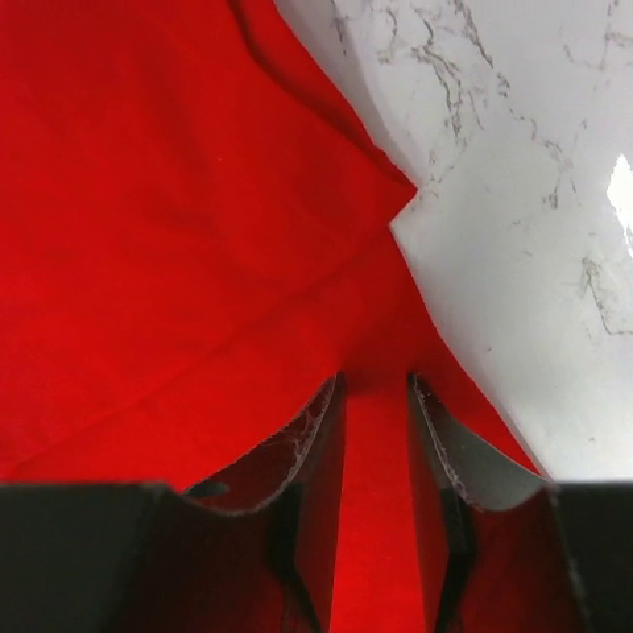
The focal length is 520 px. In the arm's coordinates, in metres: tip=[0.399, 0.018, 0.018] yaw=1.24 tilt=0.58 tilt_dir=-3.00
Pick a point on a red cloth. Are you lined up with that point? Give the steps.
Red cloth: pixel (180, 201)
Going straight down, the gripper lands at: (379, 381)
Error right in the image ≈ -0.059 m
Error up in the image ≈ 0.053 m
Image right, in the arm's axes = (cos(yaw), sin(yaw)) = (cos(1.24), sin(1.24)) = (0.325, 0.946)
Image up, in the arm's axes = (-sin(yaw), cos(yaw)) = (-0.946, 0.325)
Move = error right × image right + error up × image up = -0.059 × (0.325, 0.946) + 0.053 × (-0.946, 0.325) = (-0.069, -0.039) m
New position = tip + move = (0.399, 0.018) + (-0.069, -0.039) = (0.330, -0.021) m
Length of the move = √((-0.069)² + (-0.039)²) = 0.079 m
Lined up (within 0.02 m)? 0.079 ≥ 0.02, so no
